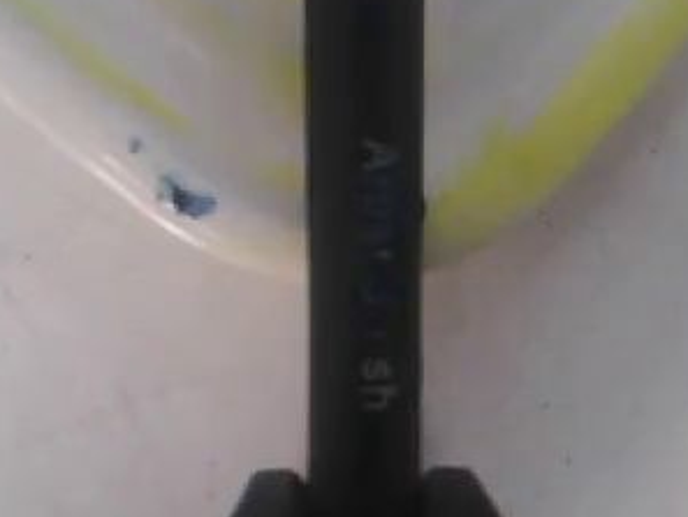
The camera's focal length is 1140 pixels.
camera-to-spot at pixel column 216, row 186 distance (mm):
119
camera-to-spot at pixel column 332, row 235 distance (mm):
102
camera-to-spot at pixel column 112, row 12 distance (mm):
123
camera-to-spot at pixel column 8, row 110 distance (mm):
125
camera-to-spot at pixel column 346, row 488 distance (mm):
104
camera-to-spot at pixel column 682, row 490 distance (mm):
132
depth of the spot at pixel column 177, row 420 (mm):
127
